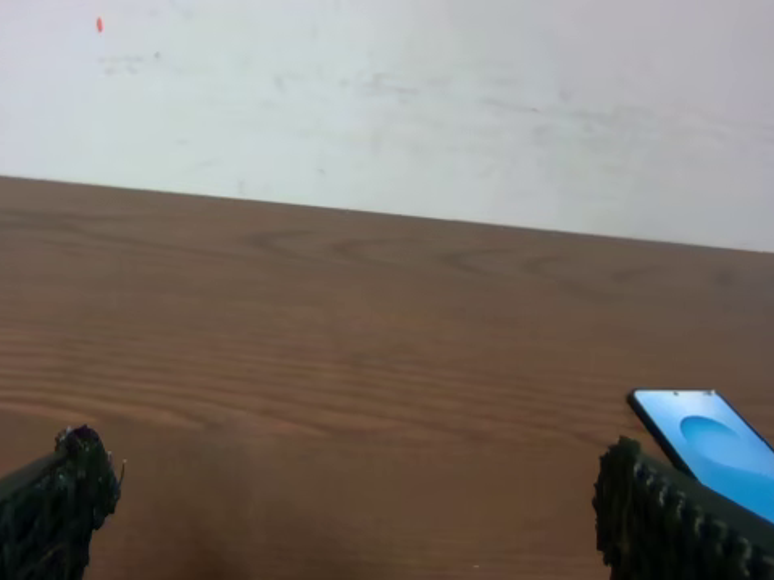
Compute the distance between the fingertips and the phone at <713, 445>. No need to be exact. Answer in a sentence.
Measured from the fingertips, the phone at <713, 445> is 34 cm away.
